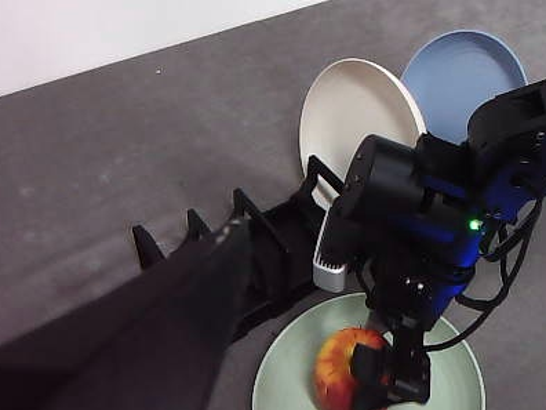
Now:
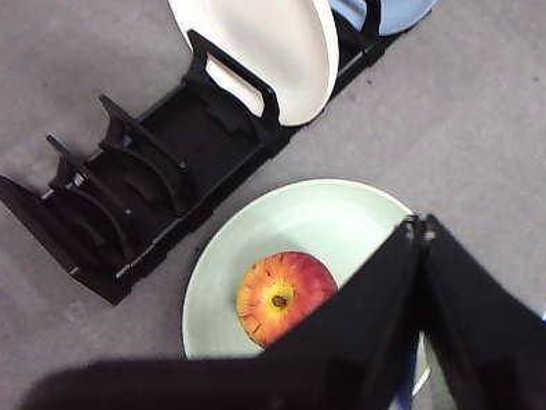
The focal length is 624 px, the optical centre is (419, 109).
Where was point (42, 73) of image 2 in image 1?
[180, 175]
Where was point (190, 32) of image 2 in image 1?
[311, 157]
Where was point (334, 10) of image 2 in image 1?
hidden
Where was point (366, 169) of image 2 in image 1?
hidden
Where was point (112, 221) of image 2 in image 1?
hidden
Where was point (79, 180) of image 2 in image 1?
hidden
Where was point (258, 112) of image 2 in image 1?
hidden
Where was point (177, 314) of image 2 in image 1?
[245, 384]
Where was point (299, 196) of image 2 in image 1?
hidden
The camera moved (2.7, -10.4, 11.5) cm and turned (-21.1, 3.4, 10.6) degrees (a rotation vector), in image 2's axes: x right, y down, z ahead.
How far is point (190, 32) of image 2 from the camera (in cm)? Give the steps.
Match in image 1: (311, 157)
Lens distortion: small
With the camera's turn undone = (311, 157) rotated by (21.1, -3.4, -10.6) degrees = (257, -54)
Parallax in y = -54 - 32 = -86 px
Pixels from centre = -54 - 109 = -163 px
Depth = (focal length * move down - pixels from centre * move ahead) / parallax = (624 * (-10.4) - (-163) * 11.5) / (-86) = (-6489.6 - (-1874.5)) / (-86) = -4615.1 / (-86) = 53.7 cm
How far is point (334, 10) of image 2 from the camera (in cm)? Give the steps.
Match in image 1: hidden, so can't triangulate
Depth by eye ≈ 62.3 cm
